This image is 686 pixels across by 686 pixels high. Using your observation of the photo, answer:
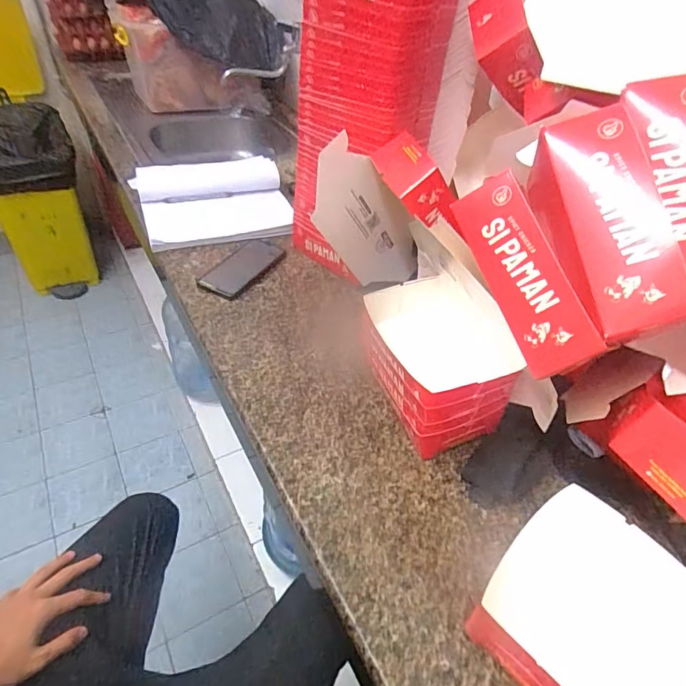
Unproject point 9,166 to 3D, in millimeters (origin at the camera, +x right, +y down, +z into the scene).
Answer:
(-1203, -636, 1652)

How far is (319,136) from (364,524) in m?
0.586

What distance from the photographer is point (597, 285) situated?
1.131 ft

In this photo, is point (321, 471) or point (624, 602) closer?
point (624, 602)

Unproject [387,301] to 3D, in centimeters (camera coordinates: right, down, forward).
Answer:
(6.1, -5.6, 62.1)

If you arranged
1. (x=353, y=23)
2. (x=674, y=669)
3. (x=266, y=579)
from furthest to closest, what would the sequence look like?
(x=266, y=579)
(x=353, y=23)
(x=674, y=669)

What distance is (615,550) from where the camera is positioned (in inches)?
17.08

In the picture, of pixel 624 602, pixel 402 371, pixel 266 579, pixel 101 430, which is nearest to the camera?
pixel 624 602

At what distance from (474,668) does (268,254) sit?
0.690m

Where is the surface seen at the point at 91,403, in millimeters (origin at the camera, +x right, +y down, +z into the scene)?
(-925, 222, 1685)

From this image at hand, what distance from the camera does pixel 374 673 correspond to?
15.98 inches

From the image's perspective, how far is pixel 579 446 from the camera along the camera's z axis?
60.0 cm

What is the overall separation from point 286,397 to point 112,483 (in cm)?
111.5

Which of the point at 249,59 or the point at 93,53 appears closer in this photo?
the point at 249,59

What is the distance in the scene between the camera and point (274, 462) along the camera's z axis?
549 mm

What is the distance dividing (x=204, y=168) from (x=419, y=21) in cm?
71.2

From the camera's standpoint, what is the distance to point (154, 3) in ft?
4.375

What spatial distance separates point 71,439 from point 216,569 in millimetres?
702

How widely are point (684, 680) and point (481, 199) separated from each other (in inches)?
16.01

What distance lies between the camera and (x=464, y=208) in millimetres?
423

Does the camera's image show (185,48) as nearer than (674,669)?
No

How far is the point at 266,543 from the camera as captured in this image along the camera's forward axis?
124.2 cm

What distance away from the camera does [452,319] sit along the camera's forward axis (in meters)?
0.662
